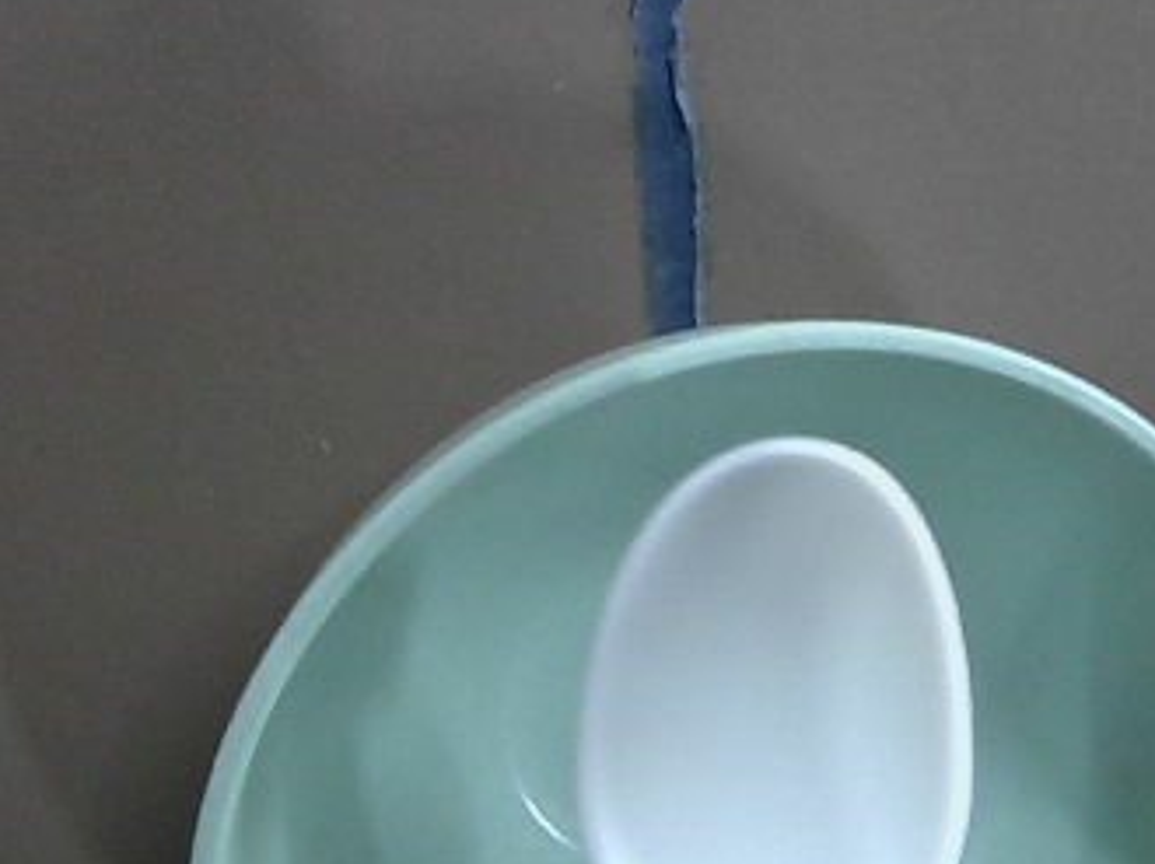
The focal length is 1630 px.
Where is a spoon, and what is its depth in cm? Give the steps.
Position in the image: (771, 757)
Edge pixels: (582, 825), (967, 825)
Apparent span = 967 - 582 = 385 px
Real span: about 3.4 cm
Distance from the camera = focal length * real span / apparent span = 1630 * 3.4 / 385 = 14.4 cm
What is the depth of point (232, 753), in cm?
16.9
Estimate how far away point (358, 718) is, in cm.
20.1
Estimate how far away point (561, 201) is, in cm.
21.9
